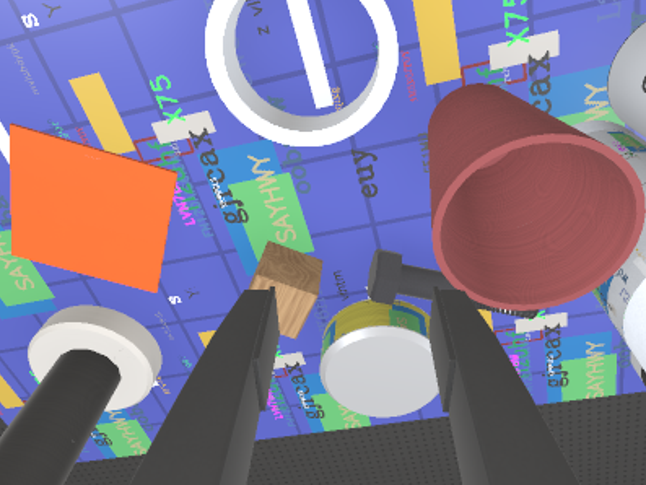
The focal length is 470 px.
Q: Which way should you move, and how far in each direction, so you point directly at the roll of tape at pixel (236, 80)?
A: 6.1 cm left, then 2.2 cm up.
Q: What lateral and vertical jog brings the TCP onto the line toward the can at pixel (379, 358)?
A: 1.8 cm right, then 15.2 cm down.
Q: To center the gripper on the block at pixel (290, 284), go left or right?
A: Left.
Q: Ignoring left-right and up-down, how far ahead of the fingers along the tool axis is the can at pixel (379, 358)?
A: ~12.1 cm.
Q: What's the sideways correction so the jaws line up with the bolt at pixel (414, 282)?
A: 3.8 cm right.
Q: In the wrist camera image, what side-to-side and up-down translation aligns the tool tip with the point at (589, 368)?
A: 17.7 cm right, then 19.5 cm down.
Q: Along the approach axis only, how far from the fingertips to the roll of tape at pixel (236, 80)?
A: ~14.5 cm.
